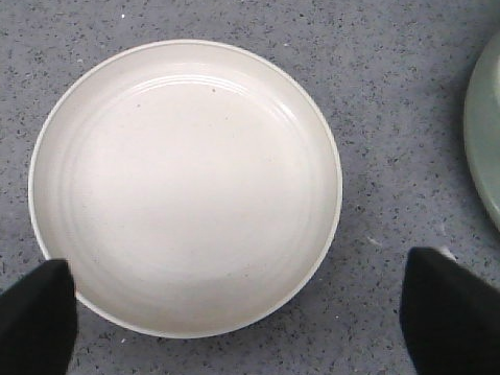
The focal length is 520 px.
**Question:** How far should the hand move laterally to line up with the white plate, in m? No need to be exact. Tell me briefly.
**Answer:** Should be 0.03 metres to the left.

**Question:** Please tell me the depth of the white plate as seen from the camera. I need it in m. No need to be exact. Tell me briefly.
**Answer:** Roughly 0.35 metres.

